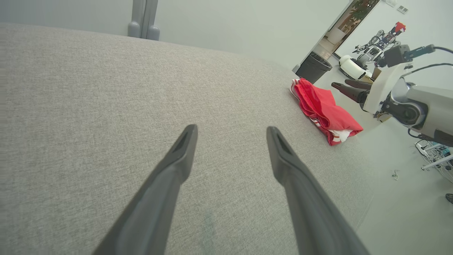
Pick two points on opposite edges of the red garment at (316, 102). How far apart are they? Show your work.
True size ≈ 15.5 cm
Edge pixels: (297, 80), (340, 130)
Apparent size = √((340 - 297)² + (130 - 80)²) = 66 px
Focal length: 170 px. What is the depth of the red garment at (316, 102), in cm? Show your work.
Distance = focal length × true size / apparent size = 170 × 15.5 / 66 = 39.9 cm
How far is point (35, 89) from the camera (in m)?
0.167
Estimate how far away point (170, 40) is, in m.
0.720
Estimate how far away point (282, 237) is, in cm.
19.5
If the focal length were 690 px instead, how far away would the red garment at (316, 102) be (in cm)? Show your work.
Distance = focal length × true size / apparent size = 690 × 15.5 / 66 = 162.0 cm
